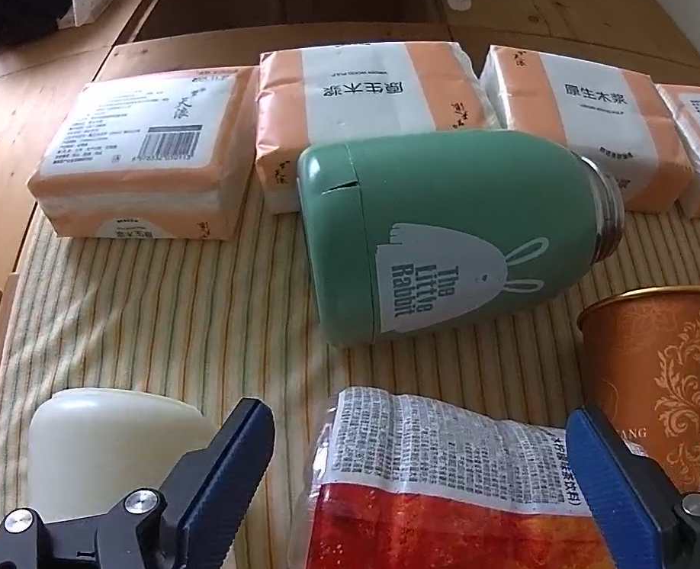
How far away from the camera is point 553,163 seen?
0.505ft

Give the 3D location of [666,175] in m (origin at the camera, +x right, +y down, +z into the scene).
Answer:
(0.166, -0.059, 0.203)

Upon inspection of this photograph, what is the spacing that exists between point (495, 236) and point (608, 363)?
0.066 m

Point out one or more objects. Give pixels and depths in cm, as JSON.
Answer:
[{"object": "white plastic cup", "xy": [113, 461], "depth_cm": 11.3}, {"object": "red packet", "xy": [457, 529], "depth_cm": 9.1}, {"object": "green bottle", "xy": [449, 232], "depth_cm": 14.3}]

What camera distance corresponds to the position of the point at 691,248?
0.736ft

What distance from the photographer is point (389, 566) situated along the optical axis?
0.283ft

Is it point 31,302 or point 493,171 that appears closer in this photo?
point 493,171

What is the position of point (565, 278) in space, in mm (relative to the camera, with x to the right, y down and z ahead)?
(78, -2, 159)

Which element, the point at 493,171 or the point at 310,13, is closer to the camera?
the point at 493,171

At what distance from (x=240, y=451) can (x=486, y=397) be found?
4.88 inches

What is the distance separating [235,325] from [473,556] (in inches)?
5.75

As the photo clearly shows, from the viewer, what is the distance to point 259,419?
4.28 inches

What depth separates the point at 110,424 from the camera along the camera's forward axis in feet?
0.386

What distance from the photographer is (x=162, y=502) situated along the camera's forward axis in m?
0.076

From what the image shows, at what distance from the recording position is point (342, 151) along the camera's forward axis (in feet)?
0.503

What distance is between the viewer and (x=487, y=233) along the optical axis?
0.145m

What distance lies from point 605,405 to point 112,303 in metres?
0.222
